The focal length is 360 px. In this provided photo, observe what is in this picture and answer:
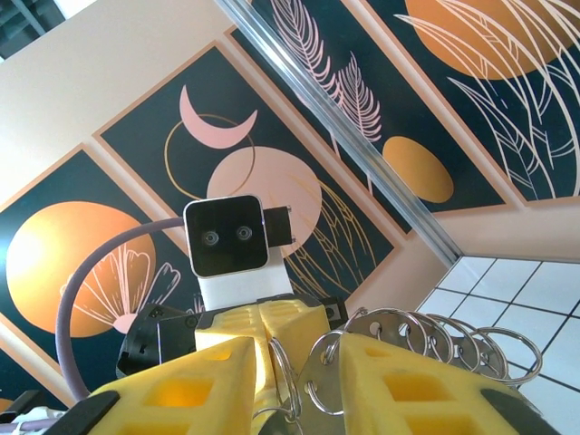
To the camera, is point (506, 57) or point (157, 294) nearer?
point (506, 57)

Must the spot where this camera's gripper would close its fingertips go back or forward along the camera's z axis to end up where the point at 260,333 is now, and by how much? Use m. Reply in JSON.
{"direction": "forward", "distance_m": 0.022}

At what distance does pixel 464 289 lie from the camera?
0.71m

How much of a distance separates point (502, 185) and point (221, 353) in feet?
2.11

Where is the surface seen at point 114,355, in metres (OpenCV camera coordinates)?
(-0.340, 0.261, 0.691)

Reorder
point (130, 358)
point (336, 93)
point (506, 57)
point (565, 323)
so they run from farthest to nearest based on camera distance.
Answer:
point (336, 93) > point (565, 323) > point (506, 57) > point (130, 358)

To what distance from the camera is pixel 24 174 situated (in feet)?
2.18

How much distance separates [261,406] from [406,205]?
785mm

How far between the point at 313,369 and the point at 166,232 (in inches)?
26.09

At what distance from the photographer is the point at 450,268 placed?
805 millimetres

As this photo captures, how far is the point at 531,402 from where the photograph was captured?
44.4 cm

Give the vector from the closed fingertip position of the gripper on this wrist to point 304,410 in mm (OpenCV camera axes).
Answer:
(3, 28, 25)

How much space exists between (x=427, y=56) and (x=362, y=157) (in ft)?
1.03

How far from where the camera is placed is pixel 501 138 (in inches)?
20.82

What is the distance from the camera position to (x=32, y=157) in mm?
669

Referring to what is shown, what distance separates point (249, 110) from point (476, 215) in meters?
0.52

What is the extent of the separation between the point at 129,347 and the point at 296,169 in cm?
60.7

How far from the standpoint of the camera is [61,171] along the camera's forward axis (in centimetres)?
68.1

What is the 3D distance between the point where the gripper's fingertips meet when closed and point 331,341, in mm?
35

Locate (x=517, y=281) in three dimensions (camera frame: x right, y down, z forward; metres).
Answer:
(0.399, 0.105, 0.621)

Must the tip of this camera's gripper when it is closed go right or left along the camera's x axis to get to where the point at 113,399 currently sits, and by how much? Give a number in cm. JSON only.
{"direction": "left", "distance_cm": 3.3}

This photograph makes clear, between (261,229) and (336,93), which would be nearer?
(261,229)

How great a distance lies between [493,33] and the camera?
16.87 inches

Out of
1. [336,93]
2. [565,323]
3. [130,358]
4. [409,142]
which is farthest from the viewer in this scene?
[336,93]

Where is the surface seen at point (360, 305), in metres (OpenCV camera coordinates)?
(0.161, 0.193, 0.817)

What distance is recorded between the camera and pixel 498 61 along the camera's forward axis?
17.62 inches

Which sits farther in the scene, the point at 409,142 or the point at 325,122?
the point at 325,122
